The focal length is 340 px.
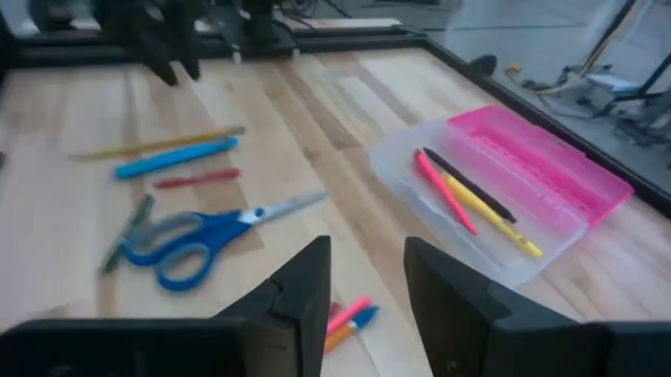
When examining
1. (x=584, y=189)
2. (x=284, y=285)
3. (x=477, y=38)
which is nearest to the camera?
(x=284, y=285)

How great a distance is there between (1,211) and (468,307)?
404mm

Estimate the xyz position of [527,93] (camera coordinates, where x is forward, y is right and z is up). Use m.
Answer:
(2.708, 1.531, 0.784)

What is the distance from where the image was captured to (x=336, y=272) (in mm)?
306

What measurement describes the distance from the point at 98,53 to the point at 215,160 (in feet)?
0.977

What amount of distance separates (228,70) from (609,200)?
22.59 inches

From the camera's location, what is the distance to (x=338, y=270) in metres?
0.308

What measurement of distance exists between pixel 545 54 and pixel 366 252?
3.958 meters

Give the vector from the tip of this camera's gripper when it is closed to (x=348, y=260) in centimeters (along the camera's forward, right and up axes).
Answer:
(20.9, 0.0, -4.6)

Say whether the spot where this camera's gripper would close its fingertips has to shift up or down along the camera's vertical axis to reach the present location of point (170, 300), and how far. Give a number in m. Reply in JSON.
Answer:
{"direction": "down", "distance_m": 0.067}

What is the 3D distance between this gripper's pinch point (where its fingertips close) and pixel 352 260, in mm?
215

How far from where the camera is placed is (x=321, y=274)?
80 mm

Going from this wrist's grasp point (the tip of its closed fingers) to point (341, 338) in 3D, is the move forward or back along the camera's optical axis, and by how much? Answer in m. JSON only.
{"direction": "forward", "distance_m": 0.151}

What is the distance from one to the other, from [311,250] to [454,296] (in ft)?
0.126

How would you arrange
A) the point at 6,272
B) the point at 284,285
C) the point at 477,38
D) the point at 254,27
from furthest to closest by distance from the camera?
1. the point at 477,38
2. the point at 254,27
3. the point at 6,272
4. the point at 284,285

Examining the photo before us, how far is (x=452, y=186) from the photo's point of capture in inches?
15.64

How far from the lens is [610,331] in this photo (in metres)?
0.036

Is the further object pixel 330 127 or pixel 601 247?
pixel 330 127

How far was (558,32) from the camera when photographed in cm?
392.7

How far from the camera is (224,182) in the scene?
0.369 m

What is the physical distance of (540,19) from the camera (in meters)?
4.226

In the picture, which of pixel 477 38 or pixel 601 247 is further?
pixel 477 38

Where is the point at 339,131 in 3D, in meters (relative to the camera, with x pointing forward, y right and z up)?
(0.471, 0.003, 0.083)

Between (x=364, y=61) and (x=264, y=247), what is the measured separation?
1.553 feet

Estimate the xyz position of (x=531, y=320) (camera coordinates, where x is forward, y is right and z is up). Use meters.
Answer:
(0.057, 0.033, -0.022)

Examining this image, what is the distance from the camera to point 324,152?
1.420ft

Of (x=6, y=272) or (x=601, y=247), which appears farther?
(x=601, y=247)
